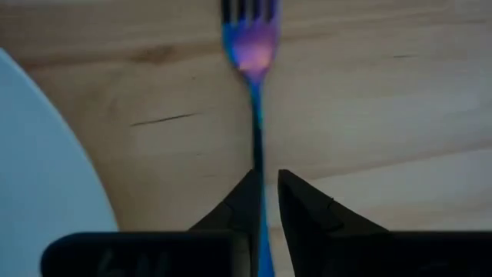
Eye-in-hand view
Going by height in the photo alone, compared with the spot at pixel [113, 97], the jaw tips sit lower.
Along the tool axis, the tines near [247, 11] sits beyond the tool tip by 1.1 cm.
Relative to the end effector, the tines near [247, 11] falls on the left.
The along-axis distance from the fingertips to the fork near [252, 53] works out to 0.9 cm.
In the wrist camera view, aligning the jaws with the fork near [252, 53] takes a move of 0.8 cm to the left and 5.4 cm up.
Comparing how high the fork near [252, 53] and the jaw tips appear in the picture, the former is higher.
